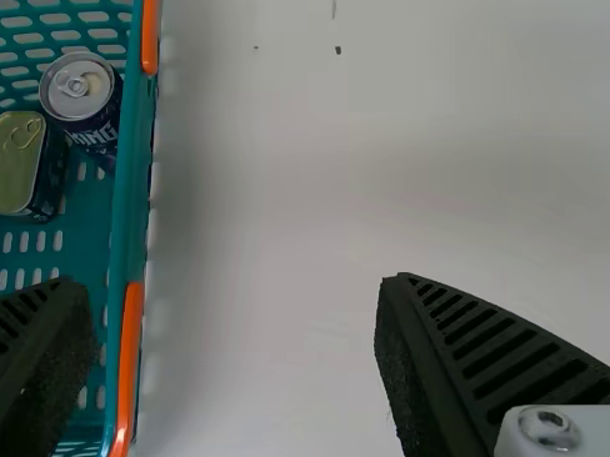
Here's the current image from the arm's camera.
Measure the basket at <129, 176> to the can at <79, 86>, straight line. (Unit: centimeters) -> 12.0 centimeters
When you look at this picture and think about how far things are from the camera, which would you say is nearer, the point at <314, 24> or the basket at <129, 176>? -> the basket at <129, 176>
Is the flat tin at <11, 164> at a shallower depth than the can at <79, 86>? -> no
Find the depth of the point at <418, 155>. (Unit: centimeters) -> 32.3 centimeters
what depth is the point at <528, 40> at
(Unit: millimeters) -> 344 millimeters
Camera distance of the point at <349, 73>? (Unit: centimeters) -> 34.1 centimeters
